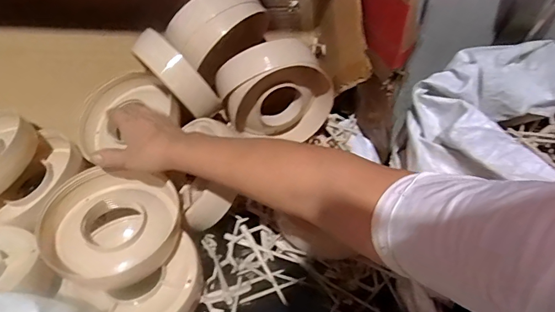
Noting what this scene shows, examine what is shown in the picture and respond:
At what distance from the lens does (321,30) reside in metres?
0.72

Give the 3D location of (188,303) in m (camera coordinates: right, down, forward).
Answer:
(-0.105, 0.174, 0.505)

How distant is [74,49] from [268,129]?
35.9 centimetres

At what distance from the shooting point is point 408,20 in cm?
53.3

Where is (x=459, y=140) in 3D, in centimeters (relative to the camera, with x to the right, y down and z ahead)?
(20.9, -1.7, 49.0)

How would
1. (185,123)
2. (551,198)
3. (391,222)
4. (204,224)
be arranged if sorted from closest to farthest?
(551,198)
(391,222)
(204,224)
(185,123)

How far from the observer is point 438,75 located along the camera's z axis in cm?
51.0

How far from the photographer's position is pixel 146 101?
64.4 centimetres

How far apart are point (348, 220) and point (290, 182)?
0.06m

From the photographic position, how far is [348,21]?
0.64 meters

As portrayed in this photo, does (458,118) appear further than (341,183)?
Yes

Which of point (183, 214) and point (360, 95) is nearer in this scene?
point (183, 214)

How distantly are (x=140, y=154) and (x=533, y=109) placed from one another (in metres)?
0.48

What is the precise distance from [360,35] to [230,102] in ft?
0.69

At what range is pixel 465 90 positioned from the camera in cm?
49.3

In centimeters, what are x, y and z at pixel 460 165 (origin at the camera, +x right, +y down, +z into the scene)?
(21.5, 1.1, 50.5)

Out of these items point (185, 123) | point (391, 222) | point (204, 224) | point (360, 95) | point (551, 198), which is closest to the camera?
point (551, 198)

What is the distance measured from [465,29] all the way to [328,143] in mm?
267

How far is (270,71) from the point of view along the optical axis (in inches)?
23.60

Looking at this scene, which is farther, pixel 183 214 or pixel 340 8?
pixel 340 8

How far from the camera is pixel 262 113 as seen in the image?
656 millimetres

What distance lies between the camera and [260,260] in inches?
22.12

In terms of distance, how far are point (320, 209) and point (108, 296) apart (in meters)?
0.28
